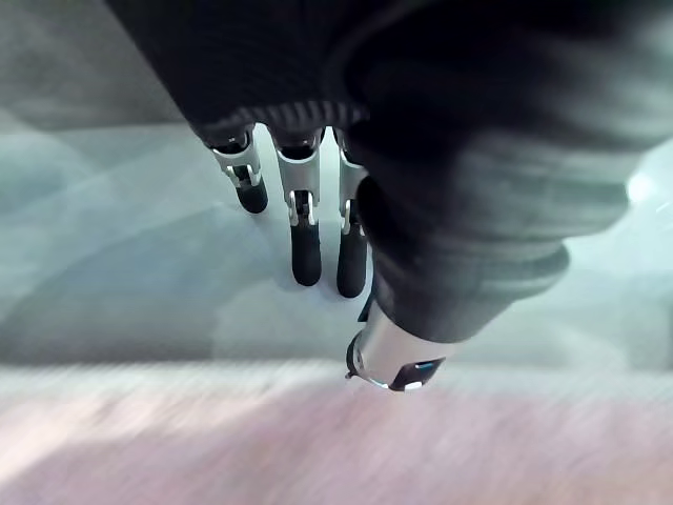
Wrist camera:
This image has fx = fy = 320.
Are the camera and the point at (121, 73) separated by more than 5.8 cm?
Yes
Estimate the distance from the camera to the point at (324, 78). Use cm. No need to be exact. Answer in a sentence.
In this image, the depth of the point at (324, 78) is roughly 6 cm.
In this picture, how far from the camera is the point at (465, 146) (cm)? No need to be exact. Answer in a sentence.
Looking through the camera, the point at (465, 146) is about 5 cm away.
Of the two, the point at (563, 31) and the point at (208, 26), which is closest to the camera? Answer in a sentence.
Of the point at (563, 31) and the point at (208, 26), the one in front from the camera's view is the point at (563, 31).
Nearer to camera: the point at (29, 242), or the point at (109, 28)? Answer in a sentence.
Depth-wise, of the point at (29, 242) and the point at (109, 28), the nearer is the point at (109, 28).
